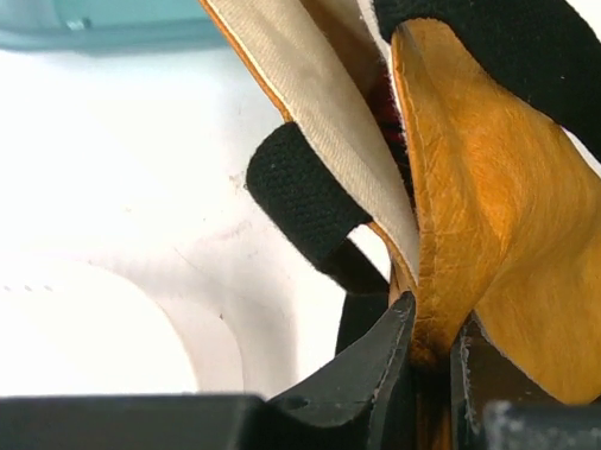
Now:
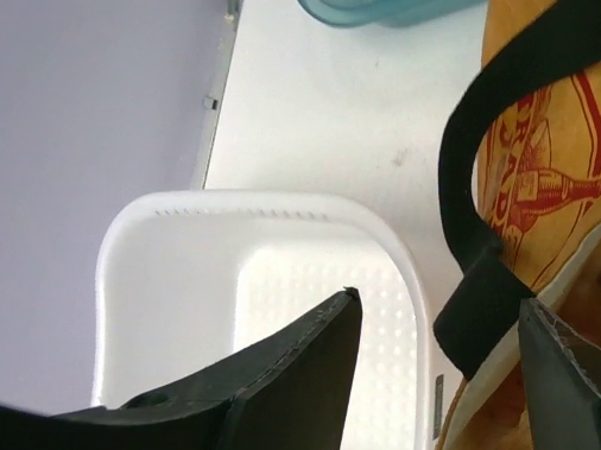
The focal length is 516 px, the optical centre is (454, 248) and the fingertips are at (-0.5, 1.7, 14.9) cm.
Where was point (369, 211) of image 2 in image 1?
[104, 270]
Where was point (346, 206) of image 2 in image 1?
[71, 267]
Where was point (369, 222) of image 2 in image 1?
[109, 283]
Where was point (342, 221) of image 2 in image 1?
[72, 287]
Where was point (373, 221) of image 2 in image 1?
[113, 281]
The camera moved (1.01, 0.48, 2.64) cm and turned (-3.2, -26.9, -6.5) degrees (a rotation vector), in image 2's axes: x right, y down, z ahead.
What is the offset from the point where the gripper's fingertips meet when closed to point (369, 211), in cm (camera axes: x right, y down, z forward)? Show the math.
Same point in image 1: (104, 270)
Lens distortion: small, but the parallax is too slight for a reliable depth
Estimated depth ≈ 34.0 cm
Right of the camera = (x - centre x) · depth / focal length = (369 - 454) · 34.0 / 516 = -5.6 cm
Down from the camera = (y - centre y) · depth / focal length = (211 - 248) · 34.0 / 516 = -2.4 cm
From the fingertips = (right, down, depth) - fingertips = (-5.6, -2.4, 34.0) - (-0.5, 1.7, 14.9) = (-5.1, -4.1, 19.1) cm
Would the fingertips close on that exact spot? no
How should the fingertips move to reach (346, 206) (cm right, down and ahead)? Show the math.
Same point in image 1: (71, 267)
Lens distortion: small, but the parallax is too slight for a reliable depth
Estimated depth ≈ 34.7 cm
Right of the camera = (x - centre x) · depth / focal length = (346 - 454) · 34.7 / 516 = -7.3 cm
Down from the camera = (y - centre y) · depth / focal length = (206 - 248) · 34.7 / 516 = -2.8 cm
From the fingertips = (right, down, depth) - fingertips = (-7.3, -2.8, 34.7) - (-0.5, 1.7, 14.9) = (-6.8, -4.5, 19.8) cm
Would the fingertips close on that exact spot? no
